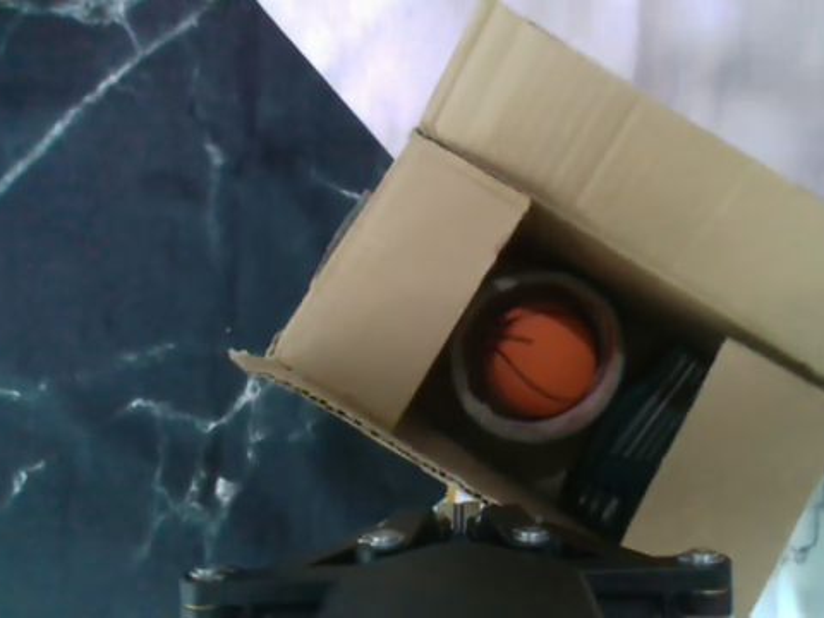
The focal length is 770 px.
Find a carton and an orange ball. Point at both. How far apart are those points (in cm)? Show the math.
Carton: at (553, 165), depth ~ 29.3 cm
Orange ball: at (541, 359), depth ~ 38.2 cm
Offset across the image ~ 8.0 cm
Depth offset = 38.2 - 29.3 = 8.9 cm
Straight-line distance = sqrt(offset across the image**2 + depth offset**2) = sqrt(8.0**2 + 8.9**2) = 12.0 cm
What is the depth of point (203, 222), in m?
0.44
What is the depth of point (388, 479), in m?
0.44
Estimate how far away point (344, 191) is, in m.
0.45
